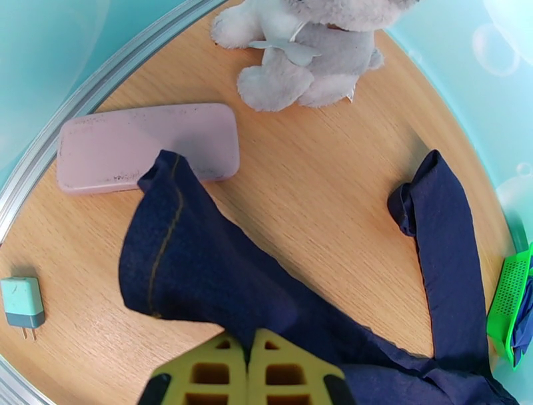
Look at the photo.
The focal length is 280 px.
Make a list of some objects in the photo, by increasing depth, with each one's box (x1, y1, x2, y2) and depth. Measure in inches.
gray plush toy: [211, 0, 419, 111]; 7.1 in
pink glasses case: [57, 103, 239, 194]; 8.0 in

